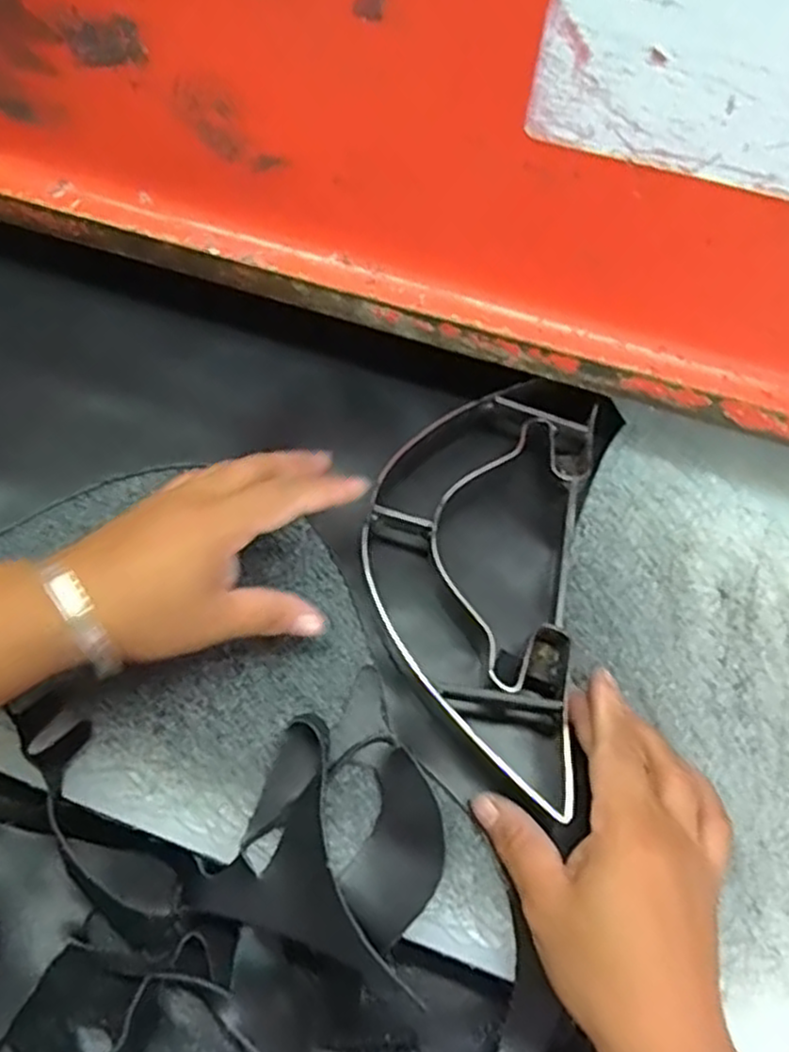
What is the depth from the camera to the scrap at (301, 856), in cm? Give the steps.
Opposite edges: (189, 898), (424, 1004)
True span parallel to the image plane ≈ 12.0 cm
Span in pixels = √((424 − 189)² + (1004 − 898)²) = 258 px
Focal length ≈ 750 px
Depth = focal length × true span / span in pixels = 750 × 12.0 / 258 = 34.9 cm
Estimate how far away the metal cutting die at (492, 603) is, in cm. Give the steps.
Opposite edges: (541, 382), (519, 795)
True span parallel to the image plane ≈ 22.5 cm
Span in pixels = √((541 − 519)² + (795 − 382)²) = 414 px
Depth = focal length × true span / span in pixels = 750 × 22.5 / 414 = 40.8 cm
